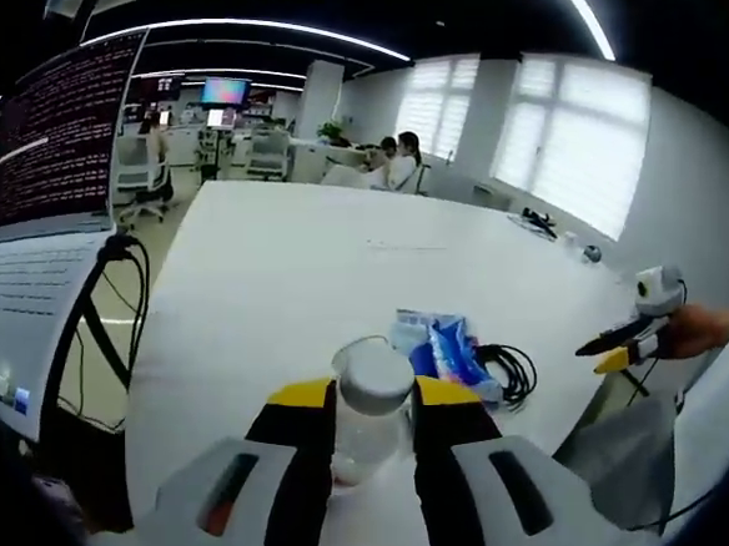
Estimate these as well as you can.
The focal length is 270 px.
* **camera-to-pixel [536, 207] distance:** 2.30 metres
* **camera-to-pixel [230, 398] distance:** 0.24 metres
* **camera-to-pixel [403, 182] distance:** 2.36 metres
